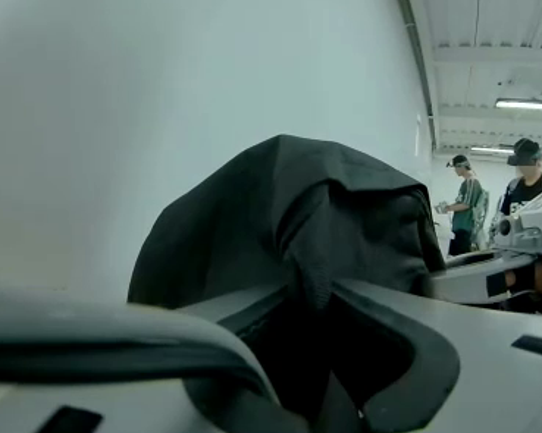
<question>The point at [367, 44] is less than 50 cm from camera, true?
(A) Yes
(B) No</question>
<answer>B</answer>
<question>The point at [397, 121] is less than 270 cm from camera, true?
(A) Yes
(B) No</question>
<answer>A</answer>
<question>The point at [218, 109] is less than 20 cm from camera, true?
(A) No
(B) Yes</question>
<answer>A</answer>
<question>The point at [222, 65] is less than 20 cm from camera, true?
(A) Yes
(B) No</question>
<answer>B</answer>
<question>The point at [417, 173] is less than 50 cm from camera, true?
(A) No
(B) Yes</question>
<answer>A</answer>
